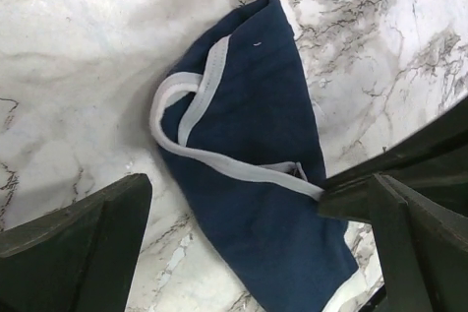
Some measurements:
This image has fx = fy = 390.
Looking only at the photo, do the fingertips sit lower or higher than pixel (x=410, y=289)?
higher

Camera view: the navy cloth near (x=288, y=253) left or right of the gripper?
right

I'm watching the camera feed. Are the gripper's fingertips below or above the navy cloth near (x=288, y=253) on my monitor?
above

